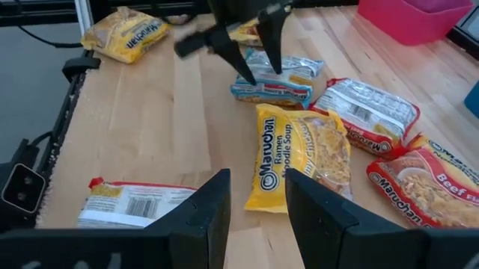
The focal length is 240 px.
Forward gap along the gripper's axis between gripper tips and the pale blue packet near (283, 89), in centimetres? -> 25.2 cm.
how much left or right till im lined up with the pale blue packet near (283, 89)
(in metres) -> Right by 0.054 m.
